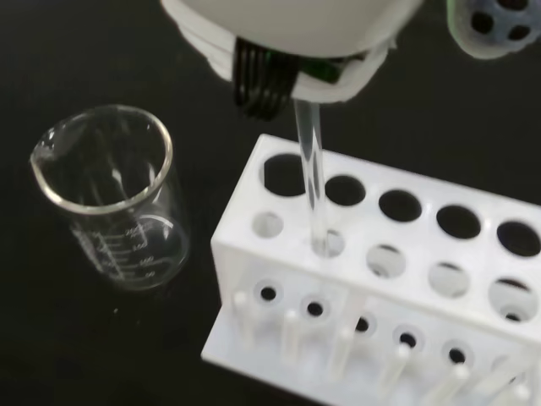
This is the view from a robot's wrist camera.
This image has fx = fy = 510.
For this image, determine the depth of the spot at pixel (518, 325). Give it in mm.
223 millimetres

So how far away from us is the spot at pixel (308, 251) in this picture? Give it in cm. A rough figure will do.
24 centimetres

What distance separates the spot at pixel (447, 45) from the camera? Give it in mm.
451 millimetres

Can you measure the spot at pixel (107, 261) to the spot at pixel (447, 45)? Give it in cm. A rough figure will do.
34 centimetres

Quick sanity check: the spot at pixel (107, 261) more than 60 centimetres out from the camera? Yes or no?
no

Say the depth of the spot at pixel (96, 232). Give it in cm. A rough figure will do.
27 centimetres

